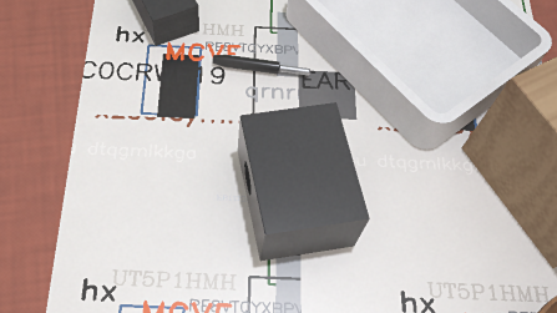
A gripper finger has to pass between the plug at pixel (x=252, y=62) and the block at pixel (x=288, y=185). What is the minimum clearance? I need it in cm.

roughly 4.1 centimetres

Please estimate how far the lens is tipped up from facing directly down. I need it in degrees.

roughly 30 degrees

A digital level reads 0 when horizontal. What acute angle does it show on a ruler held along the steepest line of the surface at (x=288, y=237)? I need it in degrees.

roughly 89 degrees

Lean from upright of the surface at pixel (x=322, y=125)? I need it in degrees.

roughly 90 degrees

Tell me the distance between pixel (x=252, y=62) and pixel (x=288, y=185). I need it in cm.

roughly 9.8 centimetres

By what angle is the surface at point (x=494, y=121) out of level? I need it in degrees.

roughly 90 degrees

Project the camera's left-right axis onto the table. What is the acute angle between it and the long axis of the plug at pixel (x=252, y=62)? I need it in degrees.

roughly 6 degrees

